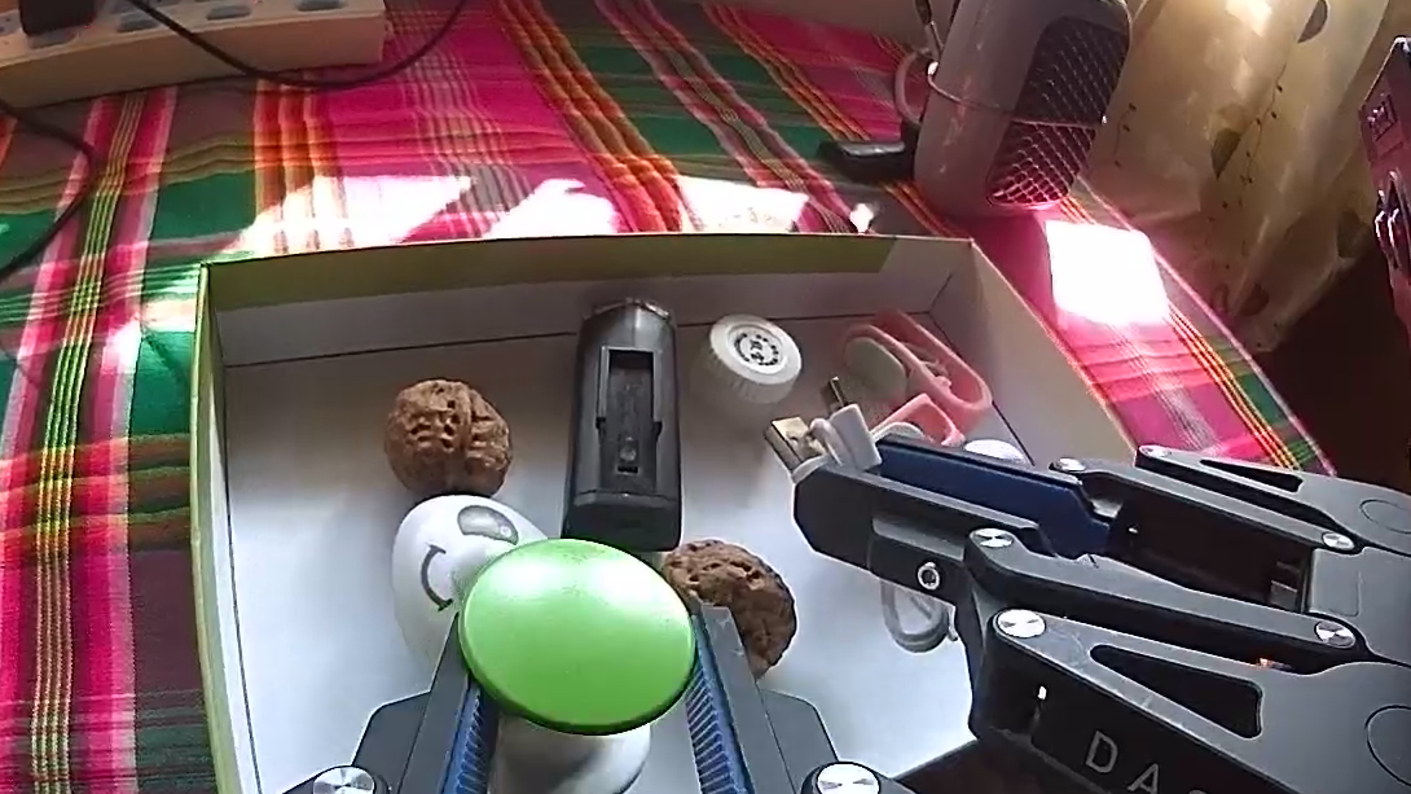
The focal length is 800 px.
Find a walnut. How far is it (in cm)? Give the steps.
Pixel: (448, 441)
Edge pixels: (383, 438), (509, 436)
Span in pixels = √((509 - 383)² + (438 - 436)²) = 126 px
Physical span ≈ 2.7 cm
Distance from the camera = focal length × physical span / span in pixels = 800 × 2.7 / 126 = 17.1 cm
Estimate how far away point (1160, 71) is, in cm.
55.6
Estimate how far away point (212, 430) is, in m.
0.16
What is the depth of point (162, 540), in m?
0.16
